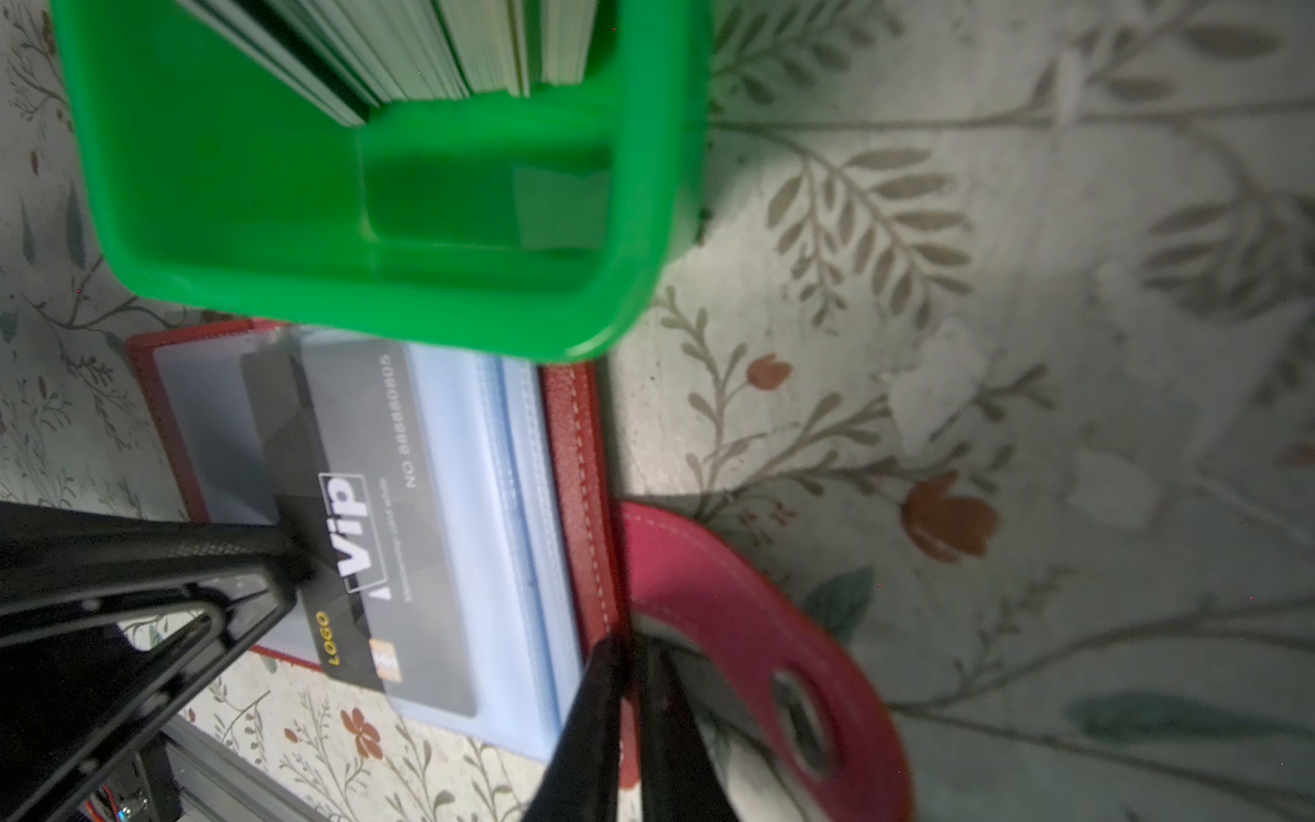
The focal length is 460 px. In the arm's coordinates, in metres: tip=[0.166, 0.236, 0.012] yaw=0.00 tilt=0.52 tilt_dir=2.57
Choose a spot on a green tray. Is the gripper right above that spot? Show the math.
Green tray: pixel (486, 224)
Going straight down, the gripper lands at: (636, 654)
Offset right in the image: about -0.030 m
Offset up in the image: about 0.082 m
Image right, in the arm's axes = (cos(yaw), sin(yaw)) = (cos(0.00), sin(0.00)) = (1.000, 0.000)
Image up, in the arm's axes = (-sin(yaw), cos(yaw)) = (0.000, 1.000)
Move = offset right * image right + offset up * image up = -0.030 * (1.000, 0.000) + 0.082 * (0.000, 1.000) = (-0.030, 0.082) m
New position = tip + move = (0.166, 0.236) + (-0.030, 0.082) = (0.136, 0.318) m
Distance to move = sqrt((-0.030)^2 + 0.082^2) = 0.087 m
Lined up (within 0.02 m)? 0.087 >= 0.02, so no
